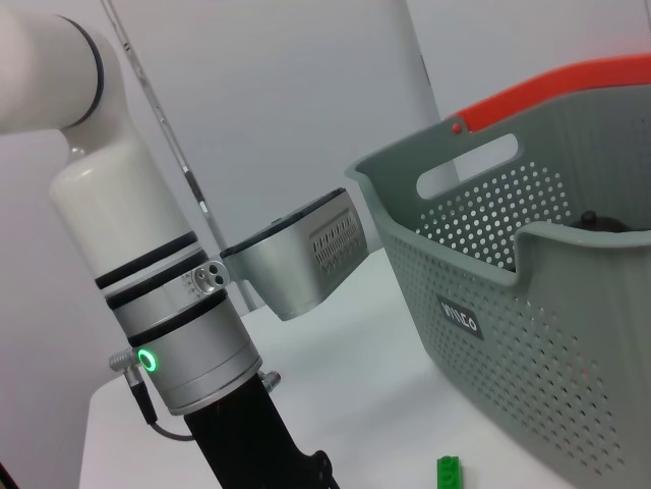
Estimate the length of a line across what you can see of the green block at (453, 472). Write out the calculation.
True size ≈ 1.7 cm
Opposite edges: (437, 472), (463, 472)
Size in the image = 463 − 437 = 26 px
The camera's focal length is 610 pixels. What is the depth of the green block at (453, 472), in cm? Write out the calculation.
Distance = focal length × true size / size in the image = 610 × 1.7 / 26 = 39.9 cm
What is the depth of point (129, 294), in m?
0.337
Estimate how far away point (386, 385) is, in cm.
56.4
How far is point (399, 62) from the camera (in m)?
0.808
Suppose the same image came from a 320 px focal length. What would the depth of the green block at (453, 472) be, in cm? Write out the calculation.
Distance = focal length × true size / size in the image = 320 × 1.7 / 26 = 20.9 cm
